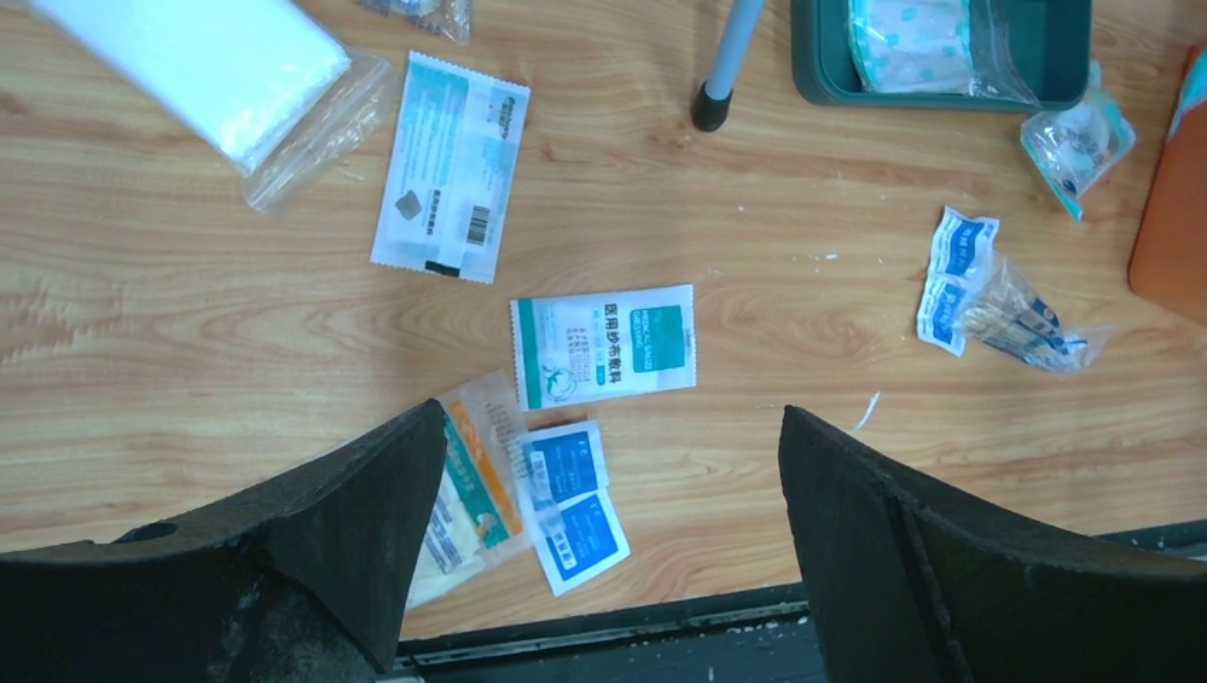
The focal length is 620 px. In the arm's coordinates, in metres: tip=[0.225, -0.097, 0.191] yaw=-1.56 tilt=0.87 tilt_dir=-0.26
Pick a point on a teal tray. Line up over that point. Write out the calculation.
Teal tray: pixel (1058, 84)
Spot straight below the gripper: (501, 358)
Gap right in the picture ≈ 0.369 m
Gap up in the picture ≈ 0.184 m
Picture right, in the arm's axes = (cos(yaw), sin(yaw)) = (cos(-1.56), sin(-1.56)) = (0.011, -1.000)
Picture up, in the arm's axes = (-sin(yaw), cos(yaw)) = (1.000, 0.011)
Move = gap right * picture right + gap up * picture up = 0.369 * (0.011, -1.000) + 0.184 * (1.000, 0.011) = (0.188, -0.367) m
New position = tip + move = (0.225, -0.097) + (0.188, -0.367) = (0.413, -0.464) m
Distance to move = sqrt(0.188^2 + (-0.367)^2) = 0.412 m
Already lined up (within 0.02 m)? 0.412 >= 0.02, so no
